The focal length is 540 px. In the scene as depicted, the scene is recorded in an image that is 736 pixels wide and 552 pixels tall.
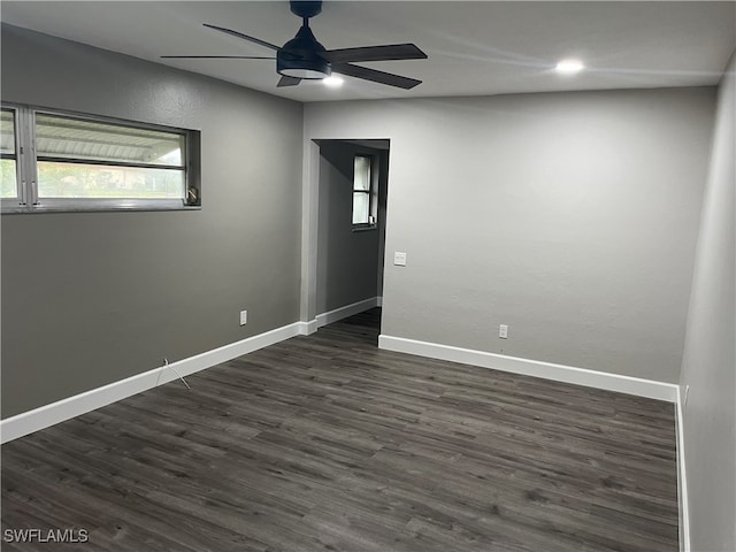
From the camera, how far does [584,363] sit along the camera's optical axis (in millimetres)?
4621

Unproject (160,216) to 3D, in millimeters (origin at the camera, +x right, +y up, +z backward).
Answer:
(-1581, 451, -4125)

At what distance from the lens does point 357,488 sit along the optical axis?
2.91 meters

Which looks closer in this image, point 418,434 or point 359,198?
point 418,434

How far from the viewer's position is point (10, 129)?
3.20m

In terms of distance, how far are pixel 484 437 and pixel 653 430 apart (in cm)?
123

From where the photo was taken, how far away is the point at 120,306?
3883mm

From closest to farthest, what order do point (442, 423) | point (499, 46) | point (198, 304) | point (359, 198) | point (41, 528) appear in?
point (41, 528), point (499, 46), point (442, 423), point (198, 304), point (359, 198)

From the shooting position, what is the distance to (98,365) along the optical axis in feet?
12.4

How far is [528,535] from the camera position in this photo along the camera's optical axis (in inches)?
101

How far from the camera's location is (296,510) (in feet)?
8.85

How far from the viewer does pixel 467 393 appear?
435cm

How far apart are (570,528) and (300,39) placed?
2.69 metres

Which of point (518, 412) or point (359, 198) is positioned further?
point (359, 198)

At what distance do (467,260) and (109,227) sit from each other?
299 cm

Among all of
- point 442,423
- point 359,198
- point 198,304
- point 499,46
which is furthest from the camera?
point 359,198

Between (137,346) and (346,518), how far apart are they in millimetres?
2249

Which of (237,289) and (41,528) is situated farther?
(237,289)

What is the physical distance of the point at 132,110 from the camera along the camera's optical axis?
3.83 meters

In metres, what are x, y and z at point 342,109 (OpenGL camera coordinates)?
(-0.26, 1.65, -5.38)

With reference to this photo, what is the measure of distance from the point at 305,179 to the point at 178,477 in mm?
3506

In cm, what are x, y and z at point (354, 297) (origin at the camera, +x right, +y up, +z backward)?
(-17, -27, -698)

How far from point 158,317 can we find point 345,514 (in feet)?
7.59
